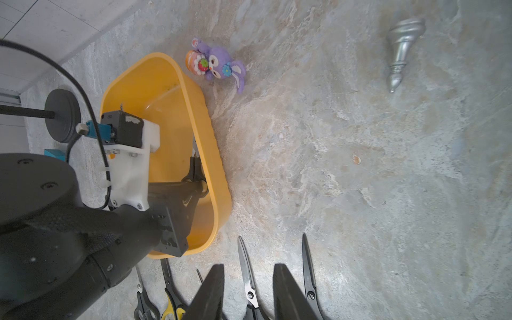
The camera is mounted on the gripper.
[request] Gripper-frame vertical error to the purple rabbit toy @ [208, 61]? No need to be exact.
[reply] up: 0.10 meters
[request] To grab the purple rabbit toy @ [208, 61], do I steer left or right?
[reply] left
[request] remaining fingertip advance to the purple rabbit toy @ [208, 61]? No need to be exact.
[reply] 0.21 meters
